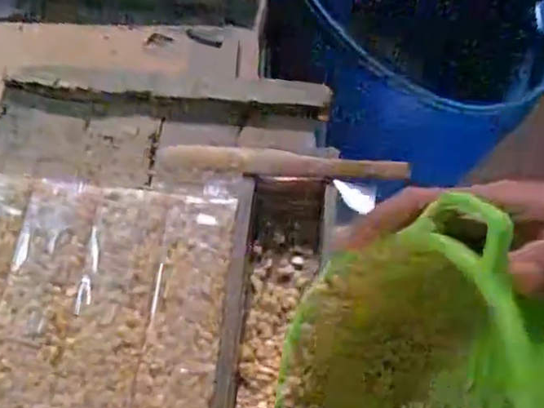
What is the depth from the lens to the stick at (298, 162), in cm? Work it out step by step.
Opposite edges: (156, 153), (410, 177)
Physical size parallel to the image plane: about 23.2 cm
Apparent size = sqrt((410 - 156)^2 + (177 - 153)^2) = 255 px
Focal length: about 630 px
Depth = focal length * physical size / apparent size = 630 * 23.2 / 255 = 57.3 cm
